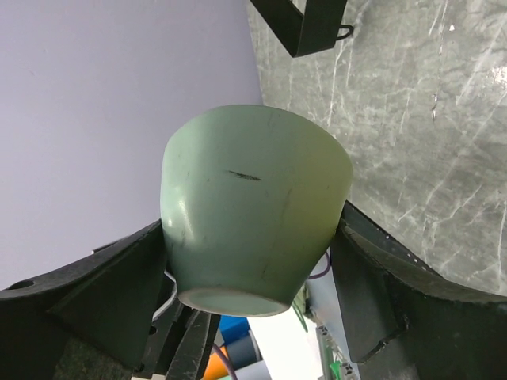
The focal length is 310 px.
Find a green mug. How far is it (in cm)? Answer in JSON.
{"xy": [257, 178], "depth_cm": 10.3}
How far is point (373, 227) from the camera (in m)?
0.450
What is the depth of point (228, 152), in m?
0.105
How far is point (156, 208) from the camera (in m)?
0.826
